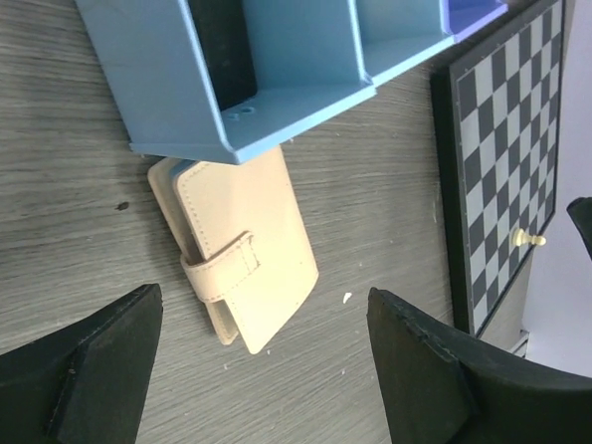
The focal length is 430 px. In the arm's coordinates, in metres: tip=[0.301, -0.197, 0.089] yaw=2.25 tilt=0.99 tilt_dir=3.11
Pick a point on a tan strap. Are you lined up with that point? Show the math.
Tan strap: pixel (216, 276)
Spot straight below the gripper: (150, 258)
Error right in the image ≈ 0.017 m
Error up in the image ≈ -0.006 m
Image right, in the arm's axes = (cos(yaw), sin(yaw)) = (cos(2.25), sin(2.25)) = (-0.628, 0.778)
Image up, in the arm's axes = (-sin(yaw), cos(yaw)) = (-0.778, -0.628)
Move = error right × image right + error up × image up = 0.017 × (-0.628, 0.778) + (-0.006) × (-0.778, -0.628) = (-0.006, 0.017) m
Target = tip + move = (0.301, -0.197) + (-0.006, 0.017) = (0.295, -0.180) m
Length of the move = √((-0.006)² + 0.017²) = 0.018 m
Lined up (within 0.02 m)? 0.018 < 0.02, so yes
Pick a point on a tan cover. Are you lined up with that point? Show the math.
Tan cover: pixel (228, 204)
Spot straight below the gripper: (150, 258)
Error right in the image ≈ 0.024 m
Error up in the image ≈ 0.025 m
Image right, in the arm's axes = (cos(yaw), sin(yaw)) = (cos(2.25), sin(2.25)) = (-0.628, 0.778)
Image up, in the arm's axes = (-sin(yaw), cos(yaw)) = (-0.778, -0.628)
Move = error right × image right + error up × image up = 0.024 × (-0.628, 0.778) + 0.025 × (-0.778, -0.628) = (-0.035, 0.003) m
Target = tip + move = (0.301, -0.197) + (-0.035, 0.003) = (0.266, -0.194) m
Length of the move = √((-0.035)² + 0.003²) = 0.035 m
Lined up (within 0.02 m)? 0.035 ≥ 0.02, so no
